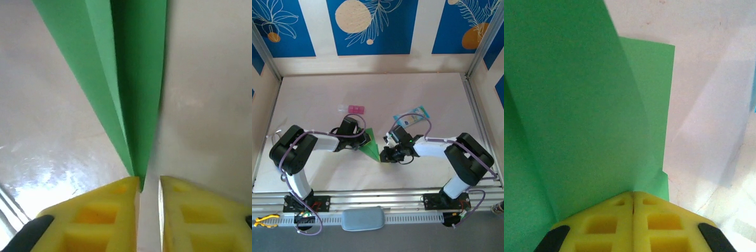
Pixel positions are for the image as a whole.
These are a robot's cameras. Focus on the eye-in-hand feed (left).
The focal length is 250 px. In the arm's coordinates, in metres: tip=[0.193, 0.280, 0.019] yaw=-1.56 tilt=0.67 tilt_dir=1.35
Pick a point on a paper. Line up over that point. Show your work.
Paper: at (128, 42)
Where the gripper would land: (161, 179)
Error right in the picture ≈ -0.008 m
Error up in the picture ≈ 0.053 m
Picture right, in the arm's axes = (cos(yaw), sin(yaw)) = (cos(-1.56), sin(-1.56)) = (0.011, -1.000)
Picture up, in the arm's axes = (-sin(yaw), cos(yaw)) = (1.000, 0.011)
Move = error right × picture right + error up × picture up = -0.008 × (0.011, -1.000) + 0.053 × (1.000, 0.011) = (0.053, 0.009) m
New position = tip + move = (0.193, 0.280) + (0.053, 0.009) = (0.246, 0.289) m
Length of the move = √(0.053² + 0.009²) = 0.054 m
Already lined up (within 0.02 m)? 0.054 ≥ 0.02, so no
